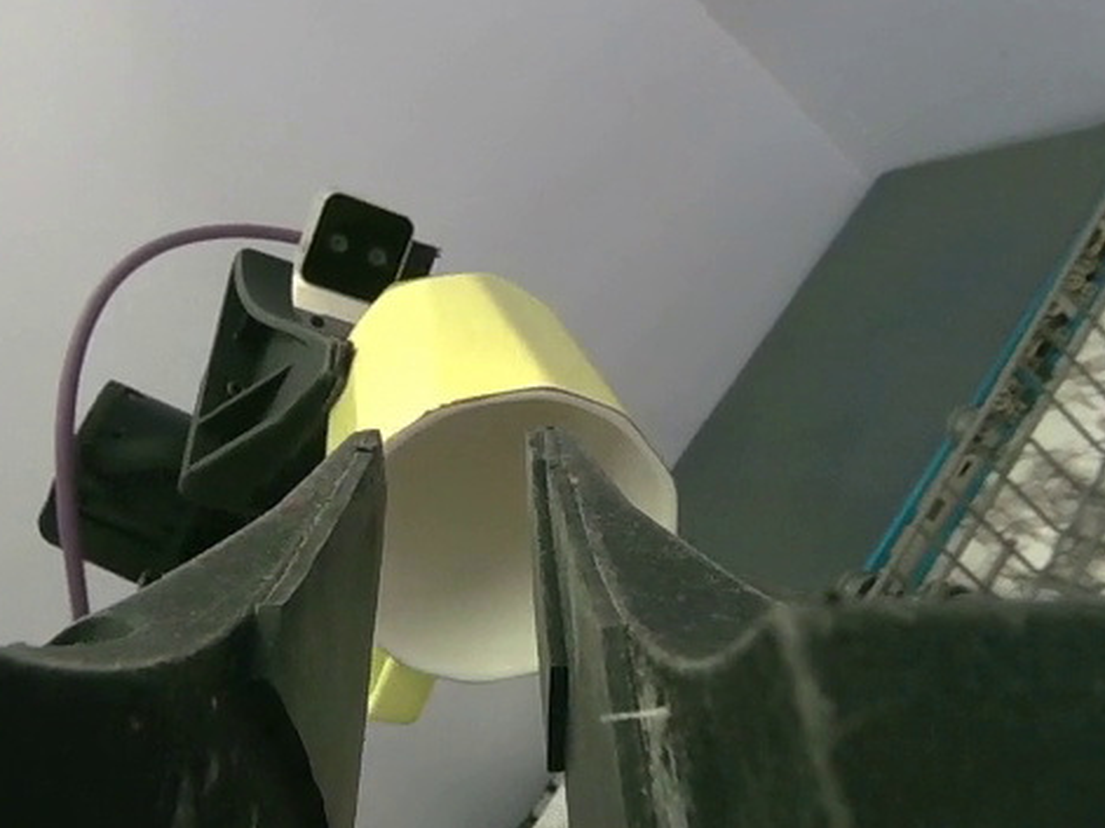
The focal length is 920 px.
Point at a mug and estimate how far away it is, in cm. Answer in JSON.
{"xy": [468, 364], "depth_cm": 20.9}
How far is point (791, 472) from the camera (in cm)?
72.4
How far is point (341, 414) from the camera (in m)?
0.236
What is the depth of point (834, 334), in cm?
81.4
